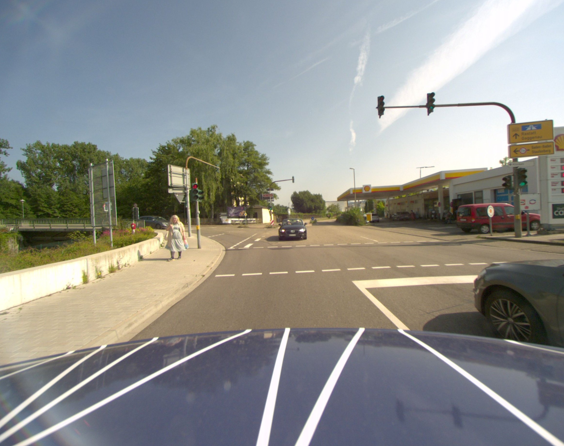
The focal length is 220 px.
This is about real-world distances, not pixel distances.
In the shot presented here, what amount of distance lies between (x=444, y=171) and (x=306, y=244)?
19.0 m

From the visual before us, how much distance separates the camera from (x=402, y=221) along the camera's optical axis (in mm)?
28437

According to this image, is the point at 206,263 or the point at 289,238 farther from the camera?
the point at 289,238

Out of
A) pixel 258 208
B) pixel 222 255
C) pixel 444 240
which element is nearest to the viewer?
pixel 222 255

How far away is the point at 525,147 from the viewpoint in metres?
9.42

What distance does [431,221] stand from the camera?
24.2 metres

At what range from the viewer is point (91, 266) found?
5518mm

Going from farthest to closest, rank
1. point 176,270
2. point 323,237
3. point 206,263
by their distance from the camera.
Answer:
1. point 323,237
2. point 206,263
3. point 176,270

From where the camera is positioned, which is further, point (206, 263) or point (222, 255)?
point (222, 255)

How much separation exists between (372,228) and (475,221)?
29.5 ft

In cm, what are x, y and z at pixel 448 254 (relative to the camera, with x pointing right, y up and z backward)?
(602, -115, -783)

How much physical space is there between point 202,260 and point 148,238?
4828mm

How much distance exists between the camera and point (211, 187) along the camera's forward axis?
3110cm

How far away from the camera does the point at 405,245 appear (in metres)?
10.4

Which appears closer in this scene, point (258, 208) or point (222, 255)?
point (222, 255)

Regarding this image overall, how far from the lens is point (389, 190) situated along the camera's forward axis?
1385 inches

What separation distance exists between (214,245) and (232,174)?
2595 cm

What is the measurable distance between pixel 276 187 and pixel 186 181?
2412 cm

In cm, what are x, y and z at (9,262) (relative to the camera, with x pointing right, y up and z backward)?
(-681, -99, -570)

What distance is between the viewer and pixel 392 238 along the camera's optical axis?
1308 cm

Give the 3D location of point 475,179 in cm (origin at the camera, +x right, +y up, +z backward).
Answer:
(1698, 382, -1880)

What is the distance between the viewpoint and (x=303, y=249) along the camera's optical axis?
10286mm

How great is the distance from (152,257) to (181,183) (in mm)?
8641
